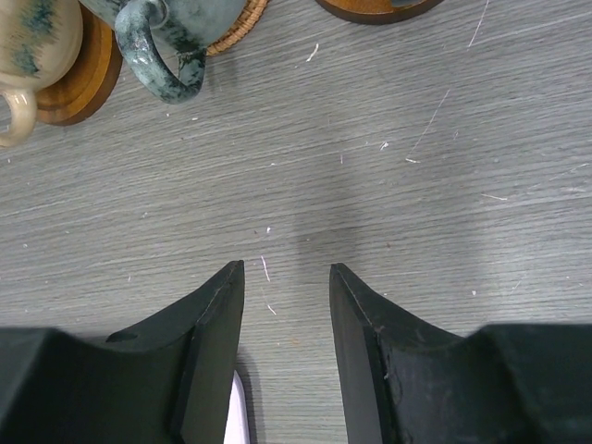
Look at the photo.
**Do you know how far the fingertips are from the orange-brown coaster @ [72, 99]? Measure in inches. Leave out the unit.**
9

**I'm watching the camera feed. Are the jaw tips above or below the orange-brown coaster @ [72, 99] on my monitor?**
below

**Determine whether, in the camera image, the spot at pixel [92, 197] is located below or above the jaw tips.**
above

